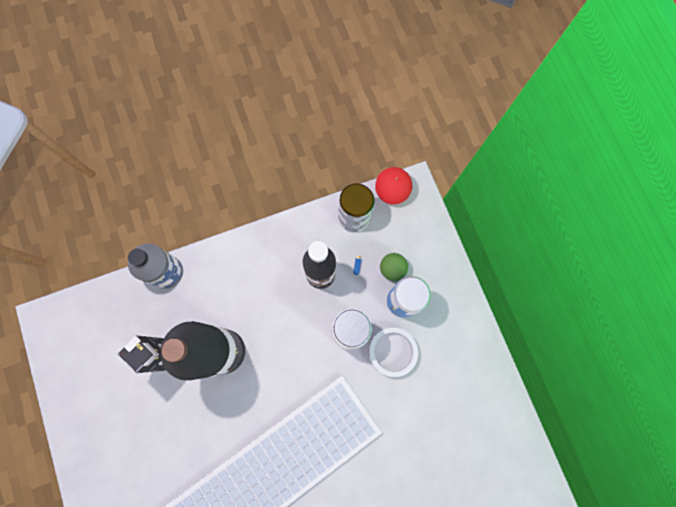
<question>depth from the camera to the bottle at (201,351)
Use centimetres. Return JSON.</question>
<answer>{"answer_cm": 68.6}</answer>
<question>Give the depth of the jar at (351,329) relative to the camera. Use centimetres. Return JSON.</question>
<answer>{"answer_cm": 83.0}</answer>
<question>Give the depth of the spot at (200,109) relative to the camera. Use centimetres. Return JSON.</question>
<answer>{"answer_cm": 193.3}</answer>
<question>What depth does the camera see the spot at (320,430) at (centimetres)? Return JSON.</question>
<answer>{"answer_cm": 90.2}</answer>
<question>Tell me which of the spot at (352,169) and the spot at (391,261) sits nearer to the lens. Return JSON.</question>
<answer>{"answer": "spot at (391,261)"}</answer>
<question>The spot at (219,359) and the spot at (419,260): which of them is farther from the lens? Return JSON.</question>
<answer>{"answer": "spot at (419,260)"}</answer>
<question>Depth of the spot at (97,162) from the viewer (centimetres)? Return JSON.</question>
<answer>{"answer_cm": 187.8}</answer>
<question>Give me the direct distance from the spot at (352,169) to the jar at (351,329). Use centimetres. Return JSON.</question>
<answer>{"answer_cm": 115.8}</answer>
